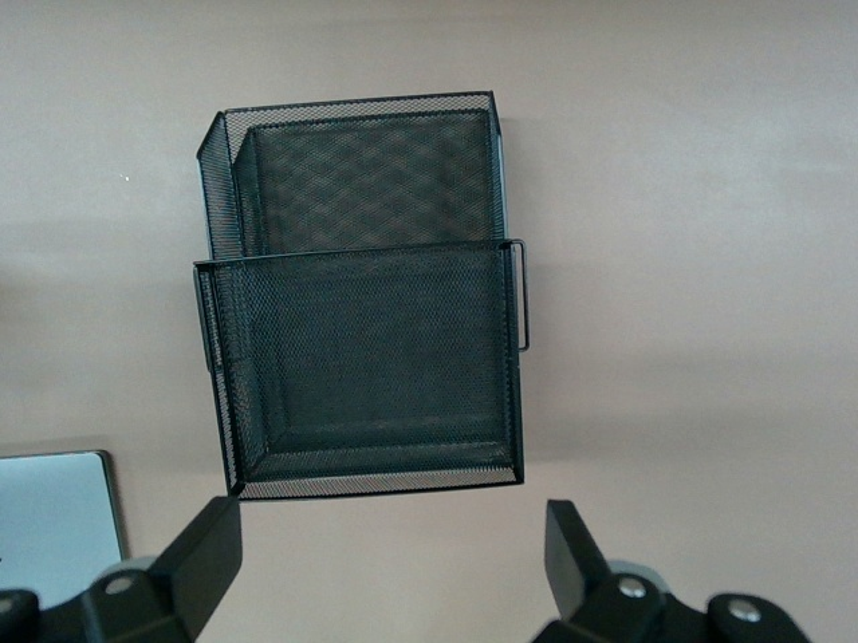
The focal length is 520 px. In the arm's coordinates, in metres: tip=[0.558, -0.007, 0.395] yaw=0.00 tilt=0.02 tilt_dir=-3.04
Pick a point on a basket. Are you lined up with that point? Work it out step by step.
Basket: at (365, 365)
Going straight down, the gripper lands at: (426, 336)
Error right in the image ~ -0.066 m
Error up in the image ~ -0.031 m
Image right, in the arm's axes = (cos(yaw), sin(yaw)) = (cos(0.00), sin(0.00)) = (1.000, 0.000)
Image up, in the arm's axes = (-sin(yaw), cos(yaw)) = (0.000, 1.000)
Move = error right * image right + error up * image up = -0.066 * (1.000, 0.000) + (-0.031) * (0.000, 1.000) = (-0.066, -0.031) m
Target = tip + move = (0.558, -0.007) + (-0.066, -0.031) = (0.492, -0.038) m
Distance to move = sqrt((-0.066)**2 + (-0.031)**2) = 0.073 m
Lined up (within 0.02 m)? 0.073 >= 0.02, so no
